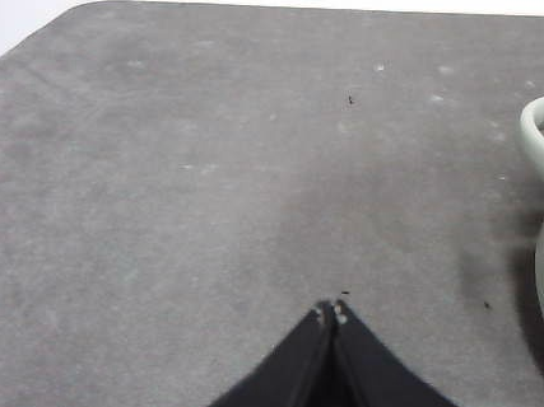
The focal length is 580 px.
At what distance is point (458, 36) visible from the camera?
641 mm

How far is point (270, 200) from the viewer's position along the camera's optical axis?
1.231 feet

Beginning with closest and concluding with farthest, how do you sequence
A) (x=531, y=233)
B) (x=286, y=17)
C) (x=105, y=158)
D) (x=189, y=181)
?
(x=531, y=233) → (x=189, y=181) → (x=105, y=158) → (x=286, y=17)

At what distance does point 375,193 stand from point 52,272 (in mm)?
197

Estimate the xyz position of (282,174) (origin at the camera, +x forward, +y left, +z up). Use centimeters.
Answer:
(40.1, -0.7, 2.0)

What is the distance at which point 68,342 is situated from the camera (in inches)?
11.03

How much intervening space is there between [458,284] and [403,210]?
7.2 cm

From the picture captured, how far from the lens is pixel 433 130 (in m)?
0.453

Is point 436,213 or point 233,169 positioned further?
point 233,169

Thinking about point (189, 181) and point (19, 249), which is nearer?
point (19, 249)

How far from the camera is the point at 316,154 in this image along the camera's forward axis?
424 millimetres

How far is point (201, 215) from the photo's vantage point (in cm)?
36.2

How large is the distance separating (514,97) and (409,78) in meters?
0.098

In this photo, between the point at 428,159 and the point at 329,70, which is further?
the point at 329,70

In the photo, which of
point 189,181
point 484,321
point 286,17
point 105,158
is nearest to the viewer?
point 484,321

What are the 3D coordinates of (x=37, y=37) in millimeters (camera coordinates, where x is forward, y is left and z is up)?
(645, 247, 177)

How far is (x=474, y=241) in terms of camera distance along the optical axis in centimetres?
33.3

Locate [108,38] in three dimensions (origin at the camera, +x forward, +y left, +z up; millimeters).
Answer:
(639, 172, 176)

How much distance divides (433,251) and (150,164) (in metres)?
0.206

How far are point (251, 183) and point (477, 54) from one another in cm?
33.8

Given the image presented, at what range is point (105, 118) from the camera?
0.475 m

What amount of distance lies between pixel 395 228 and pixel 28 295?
20.3cm

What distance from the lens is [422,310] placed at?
11.33 inches
